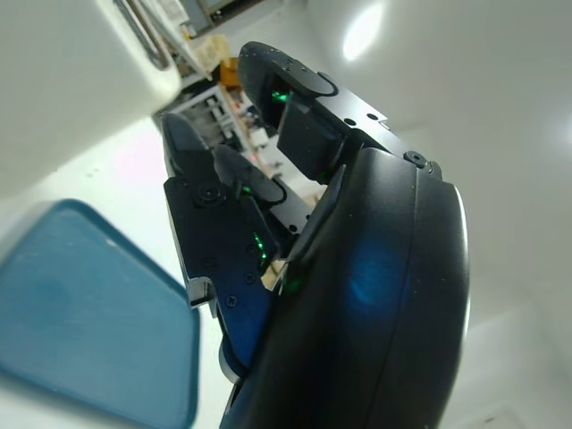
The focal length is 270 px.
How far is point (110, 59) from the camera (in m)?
0.157
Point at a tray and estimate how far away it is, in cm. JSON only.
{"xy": [80, 322], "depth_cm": 23.2}
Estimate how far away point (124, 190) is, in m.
0.384
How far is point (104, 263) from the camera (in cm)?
28.5
